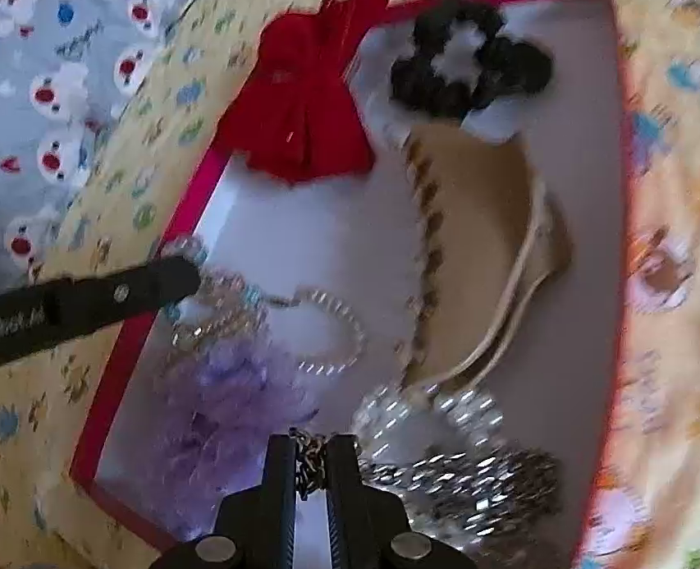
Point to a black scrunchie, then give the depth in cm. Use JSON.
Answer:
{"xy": [465, 68], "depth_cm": 22.5}

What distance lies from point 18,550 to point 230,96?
346mm

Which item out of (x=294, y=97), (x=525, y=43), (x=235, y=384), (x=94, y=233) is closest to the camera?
(x=235, y=384)

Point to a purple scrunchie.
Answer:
(223,405)

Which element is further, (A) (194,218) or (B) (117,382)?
(A) (194,218)

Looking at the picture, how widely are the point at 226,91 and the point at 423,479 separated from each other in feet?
1.020

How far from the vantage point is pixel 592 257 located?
16.5cm

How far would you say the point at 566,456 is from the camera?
13.6 centimetres

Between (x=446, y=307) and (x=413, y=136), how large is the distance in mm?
85

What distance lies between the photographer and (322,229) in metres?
0.230

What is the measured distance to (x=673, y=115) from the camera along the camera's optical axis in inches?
6.66

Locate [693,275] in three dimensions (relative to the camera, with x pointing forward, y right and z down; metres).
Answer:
(0.143, 0.118, -0.005)

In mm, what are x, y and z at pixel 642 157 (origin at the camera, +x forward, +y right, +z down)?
(169, 114, -51)

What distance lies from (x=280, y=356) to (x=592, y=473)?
0.124 m

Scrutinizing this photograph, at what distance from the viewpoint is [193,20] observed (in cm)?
44.6

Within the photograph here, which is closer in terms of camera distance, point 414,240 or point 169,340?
point 414,240

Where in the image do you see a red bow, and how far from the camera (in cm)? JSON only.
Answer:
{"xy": [305, 99], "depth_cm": 23.5}

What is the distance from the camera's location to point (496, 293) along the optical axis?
0.478 ft

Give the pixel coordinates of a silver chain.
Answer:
[465, 477]

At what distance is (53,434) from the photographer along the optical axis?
265mm

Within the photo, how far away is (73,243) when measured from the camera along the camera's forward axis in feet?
1.226

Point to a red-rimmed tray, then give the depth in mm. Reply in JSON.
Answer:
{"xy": [157, 331], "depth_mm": 234}
